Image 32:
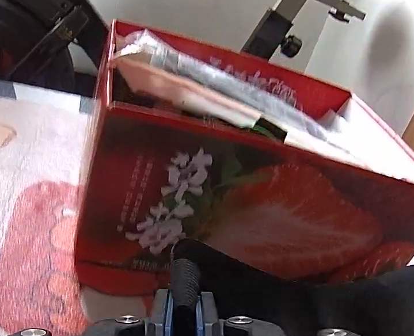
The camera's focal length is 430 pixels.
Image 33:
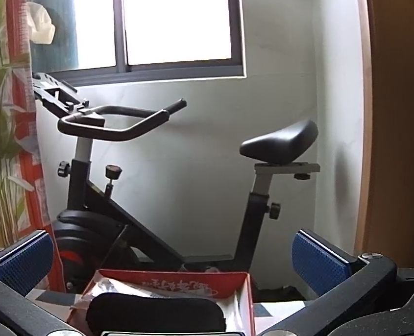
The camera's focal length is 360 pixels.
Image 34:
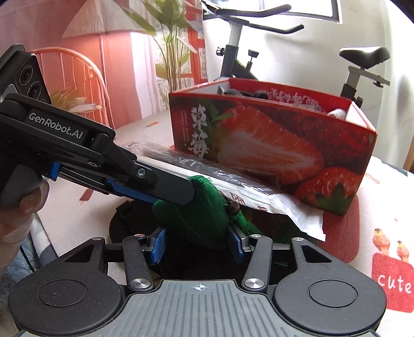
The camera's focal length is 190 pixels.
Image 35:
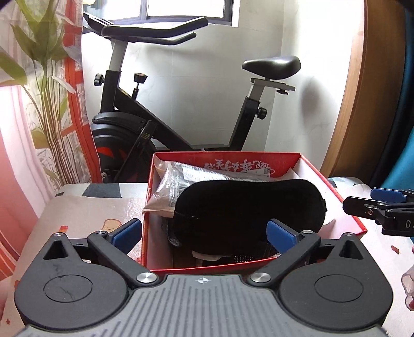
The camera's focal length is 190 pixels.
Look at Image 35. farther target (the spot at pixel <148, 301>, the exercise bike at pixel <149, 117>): exercise bike at pixel <149, 117>
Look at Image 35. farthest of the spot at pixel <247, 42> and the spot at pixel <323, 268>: spot at pixel <247, 42>
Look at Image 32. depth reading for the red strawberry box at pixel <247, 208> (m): 0.304
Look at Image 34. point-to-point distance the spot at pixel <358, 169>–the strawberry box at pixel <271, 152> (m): 0.120
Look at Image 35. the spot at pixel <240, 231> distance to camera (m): 0.219
